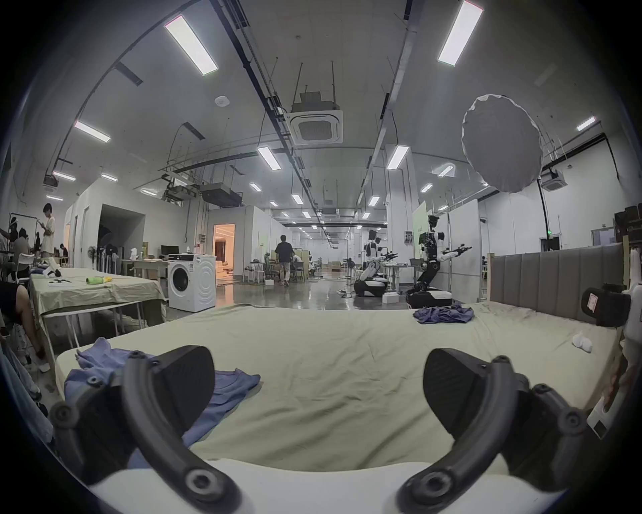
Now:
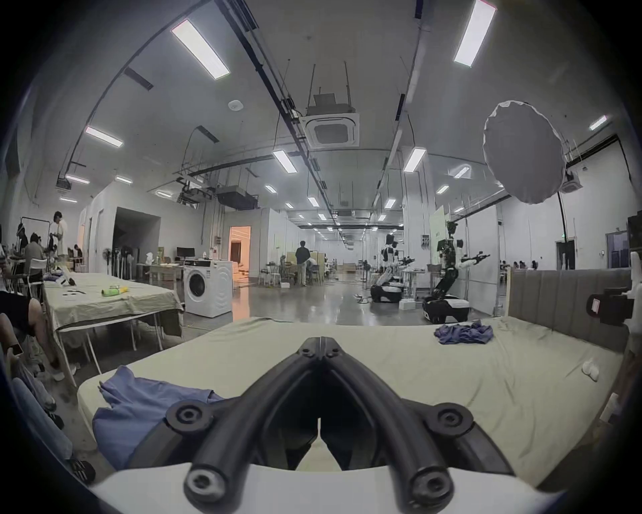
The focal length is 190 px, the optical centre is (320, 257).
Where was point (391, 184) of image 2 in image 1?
[375, 182]
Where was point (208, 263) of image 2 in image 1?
[191, 257]
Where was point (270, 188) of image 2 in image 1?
[254, 186]
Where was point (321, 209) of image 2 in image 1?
[306, 208]
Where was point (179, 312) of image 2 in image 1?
[161, 302]
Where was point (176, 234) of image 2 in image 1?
[160, 232]
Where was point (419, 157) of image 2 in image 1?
[402, 154]
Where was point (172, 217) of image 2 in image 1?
[156, 215]
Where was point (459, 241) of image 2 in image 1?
[441, 234]
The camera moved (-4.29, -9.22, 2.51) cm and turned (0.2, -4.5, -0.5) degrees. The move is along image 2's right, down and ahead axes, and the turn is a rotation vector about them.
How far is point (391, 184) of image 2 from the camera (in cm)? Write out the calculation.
Same point in image 1: (375, 182)
Lens distortion: too large to triangulate
Depth: about 699.0 cm
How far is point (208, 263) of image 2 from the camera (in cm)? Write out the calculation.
Same point in image 1: (191, 257)
Lens distortion: too large to triangulate
Depth: about 237.8 cm
